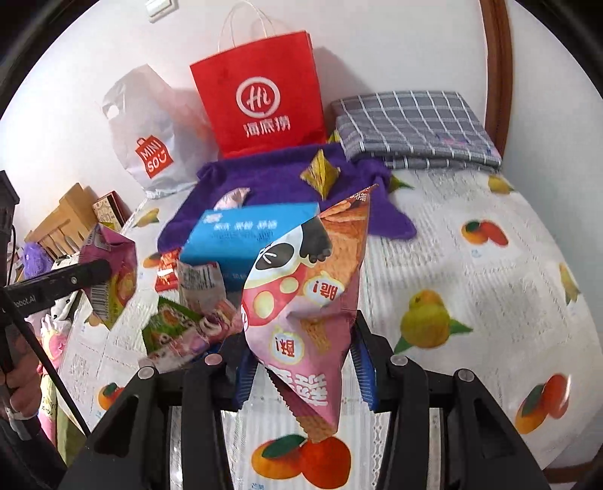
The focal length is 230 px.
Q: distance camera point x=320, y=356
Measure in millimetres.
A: Depth: 78mm.
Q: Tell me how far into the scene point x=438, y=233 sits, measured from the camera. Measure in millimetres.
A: The camera is 268mm from point x=438, y=233.
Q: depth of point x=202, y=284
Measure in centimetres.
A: Approximately 23.0cm.
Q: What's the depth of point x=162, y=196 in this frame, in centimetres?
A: Around 49.2cm.
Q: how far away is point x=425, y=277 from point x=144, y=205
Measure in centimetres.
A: 62.7cm
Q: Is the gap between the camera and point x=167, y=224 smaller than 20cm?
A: nope
